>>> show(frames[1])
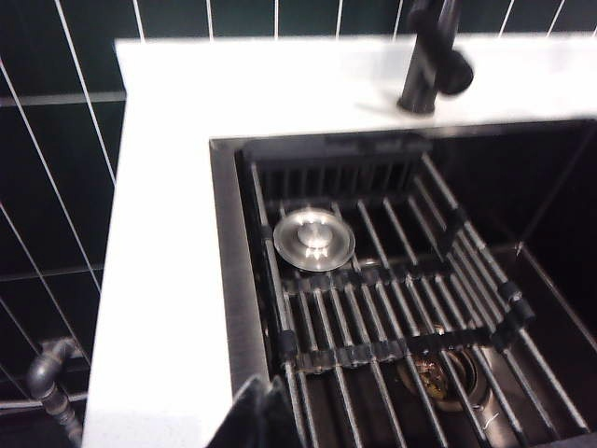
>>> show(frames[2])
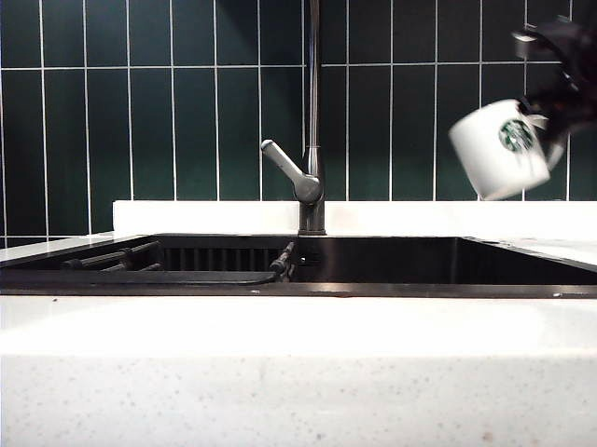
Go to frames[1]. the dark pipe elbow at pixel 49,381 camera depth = 74.1 cm
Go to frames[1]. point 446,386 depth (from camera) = 49.9 cm
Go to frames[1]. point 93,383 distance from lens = 26.2 cm
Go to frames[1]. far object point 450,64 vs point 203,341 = Point 450,64
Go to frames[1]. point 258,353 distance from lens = 28.0 cm
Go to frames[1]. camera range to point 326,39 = 53.1 cm
